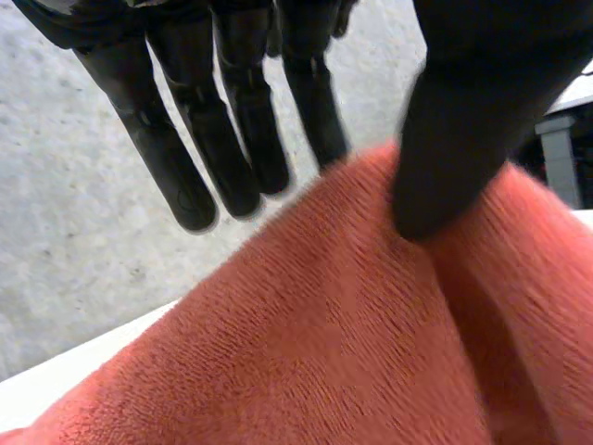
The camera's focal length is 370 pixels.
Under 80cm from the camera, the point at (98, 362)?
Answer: Yep.
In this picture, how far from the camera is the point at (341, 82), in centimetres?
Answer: I'd estimate 101.5cm.
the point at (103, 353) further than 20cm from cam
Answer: Yep.
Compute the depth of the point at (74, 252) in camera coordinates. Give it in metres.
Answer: Looks like 0.572m.
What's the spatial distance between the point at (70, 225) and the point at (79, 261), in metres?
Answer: They're about 0.059m apart.
